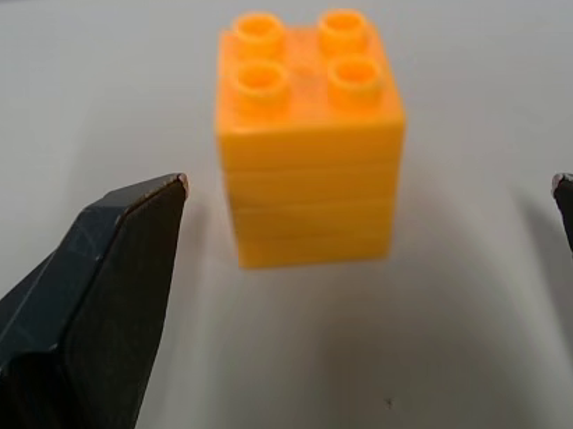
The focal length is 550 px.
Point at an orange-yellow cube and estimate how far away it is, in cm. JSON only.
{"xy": [307, 138], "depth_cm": 9.3}
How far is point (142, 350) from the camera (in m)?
0.080
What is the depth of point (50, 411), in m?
0.060
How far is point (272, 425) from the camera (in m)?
0.092
